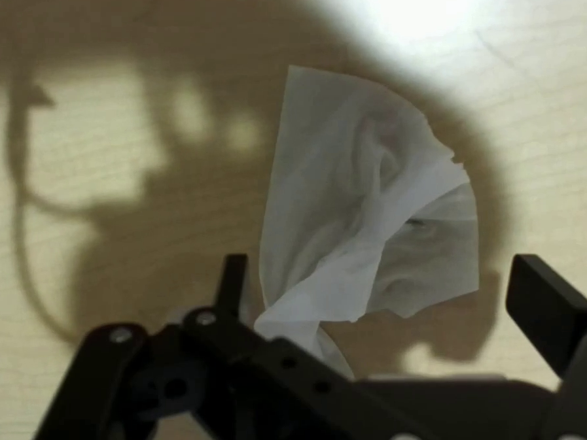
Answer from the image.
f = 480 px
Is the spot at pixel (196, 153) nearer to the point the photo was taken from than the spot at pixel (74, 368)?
no
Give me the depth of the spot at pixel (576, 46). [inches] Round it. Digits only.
8
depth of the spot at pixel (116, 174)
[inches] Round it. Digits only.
9
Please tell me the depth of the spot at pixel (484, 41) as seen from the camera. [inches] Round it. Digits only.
8
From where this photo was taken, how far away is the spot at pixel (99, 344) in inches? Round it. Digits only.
4
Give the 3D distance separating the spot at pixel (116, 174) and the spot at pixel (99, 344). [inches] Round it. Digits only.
6
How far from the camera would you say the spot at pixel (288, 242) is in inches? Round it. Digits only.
9
